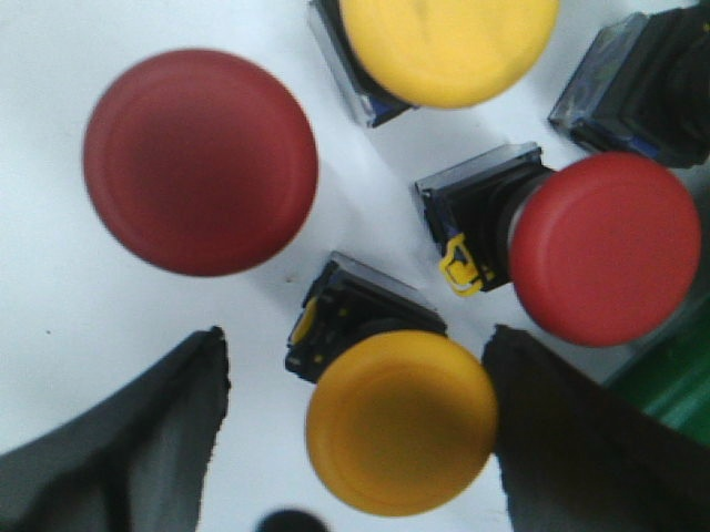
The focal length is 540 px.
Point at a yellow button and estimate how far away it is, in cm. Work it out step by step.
Location: (403, 420)
Endpoints: (306, 423), (496, 423)
Size in the image = 496 − 306 = 190 px
Real size ≈ 3.7 cm
Distance = focal length × real size ÷ size in the image = 540 × 3.7 ÷ 190 = 10.5 cm
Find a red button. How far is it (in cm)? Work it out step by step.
Location: (201, 160)
Endpoints: (84, 162), (316, 162)
Size in the image = 316 − 84 = 232 px
Real size ≈ 3.7 cm
Distance = focal length × real size ÷ size in the image = 540 × 3.7 ÷ 232 = 8.6 cm
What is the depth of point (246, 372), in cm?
17.6
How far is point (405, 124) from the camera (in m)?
0.17
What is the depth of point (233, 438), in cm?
17.9
